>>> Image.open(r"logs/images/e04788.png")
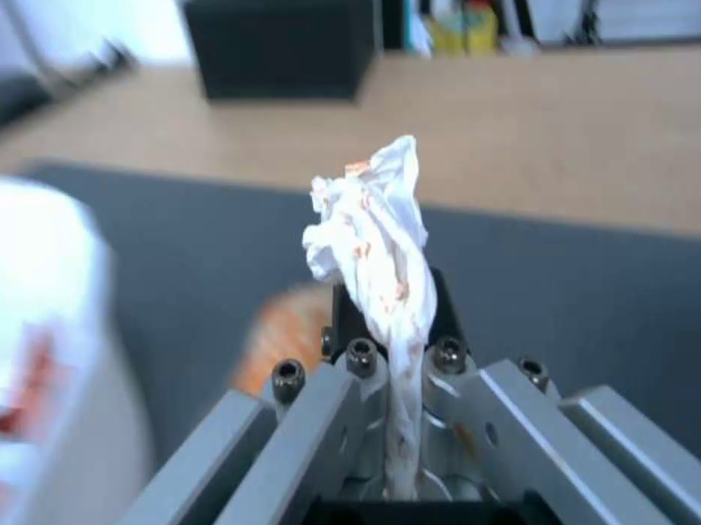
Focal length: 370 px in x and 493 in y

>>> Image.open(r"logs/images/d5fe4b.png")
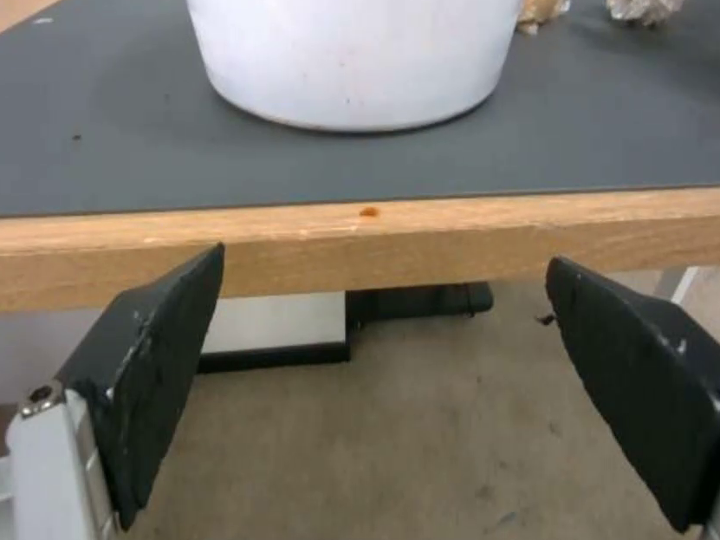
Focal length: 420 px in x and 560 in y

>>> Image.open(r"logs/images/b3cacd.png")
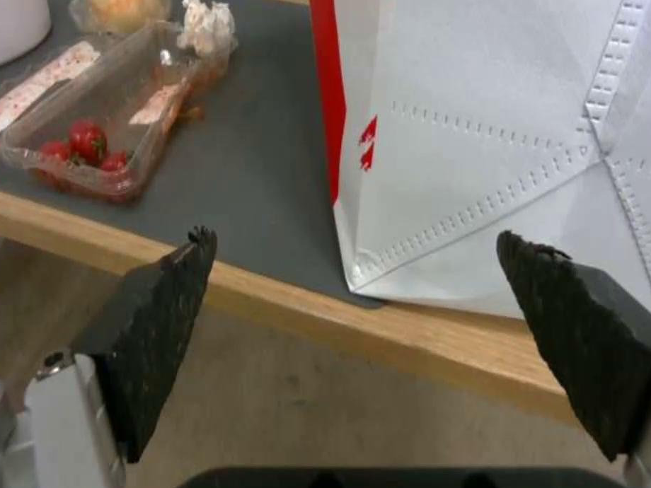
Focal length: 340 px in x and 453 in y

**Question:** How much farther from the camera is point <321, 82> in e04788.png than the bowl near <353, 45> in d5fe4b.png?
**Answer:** 23.8 cm

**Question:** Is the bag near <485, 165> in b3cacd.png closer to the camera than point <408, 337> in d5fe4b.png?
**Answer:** yes

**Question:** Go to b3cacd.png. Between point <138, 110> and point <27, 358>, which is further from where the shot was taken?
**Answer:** point <27, 358>

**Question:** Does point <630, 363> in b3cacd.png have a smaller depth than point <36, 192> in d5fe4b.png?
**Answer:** yes

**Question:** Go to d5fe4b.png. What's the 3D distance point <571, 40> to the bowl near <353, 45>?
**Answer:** 23.1 cm

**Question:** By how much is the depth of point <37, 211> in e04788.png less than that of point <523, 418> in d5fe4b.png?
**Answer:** 83.1 cm

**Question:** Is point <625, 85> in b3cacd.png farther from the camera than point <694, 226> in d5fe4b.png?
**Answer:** no

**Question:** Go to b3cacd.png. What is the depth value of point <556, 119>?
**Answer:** 14.7 cm

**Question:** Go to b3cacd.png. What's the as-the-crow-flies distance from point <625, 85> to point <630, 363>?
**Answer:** 10.9 cm

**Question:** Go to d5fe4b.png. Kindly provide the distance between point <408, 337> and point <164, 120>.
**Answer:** 102.4 cm

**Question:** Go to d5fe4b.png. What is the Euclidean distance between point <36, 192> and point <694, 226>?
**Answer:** 27.4 cm

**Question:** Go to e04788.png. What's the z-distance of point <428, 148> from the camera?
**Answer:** 32.6 cm

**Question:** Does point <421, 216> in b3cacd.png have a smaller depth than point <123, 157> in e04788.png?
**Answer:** yes

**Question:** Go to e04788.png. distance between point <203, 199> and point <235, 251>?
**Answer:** 7.2 cm

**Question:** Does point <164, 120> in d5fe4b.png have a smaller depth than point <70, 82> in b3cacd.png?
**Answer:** yes

